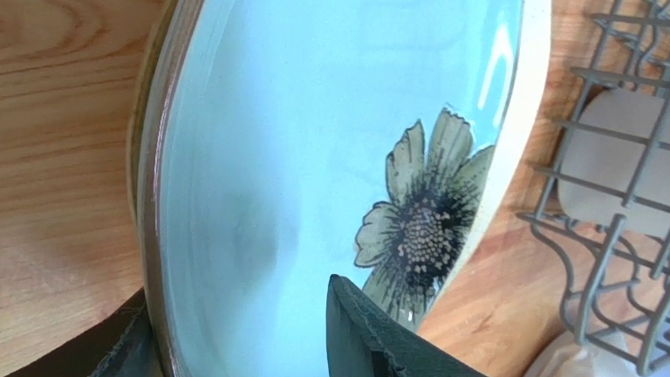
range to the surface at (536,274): 43.5 cm.
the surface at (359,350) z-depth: 9.7 cm.
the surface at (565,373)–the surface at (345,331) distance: 41.5 cm.
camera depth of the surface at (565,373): 46.7 cm.
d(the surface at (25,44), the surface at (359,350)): 10.6 cm.
